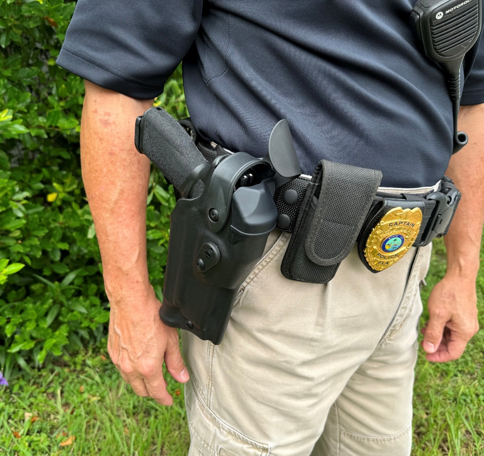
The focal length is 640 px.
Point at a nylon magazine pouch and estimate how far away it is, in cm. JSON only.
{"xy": [329, 221], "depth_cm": 68.4}
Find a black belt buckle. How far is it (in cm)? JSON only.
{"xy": [439, 215], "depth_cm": 76.3}
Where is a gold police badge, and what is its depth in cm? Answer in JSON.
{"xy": [392, 237], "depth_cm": 71.9}
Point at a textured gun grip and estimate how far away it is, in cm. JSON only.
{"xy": [169, 146], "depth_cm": 68.3}
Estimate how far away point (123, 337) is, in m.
0.783
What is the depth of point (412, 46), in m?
0.708
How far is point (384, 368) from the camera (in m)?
0.905
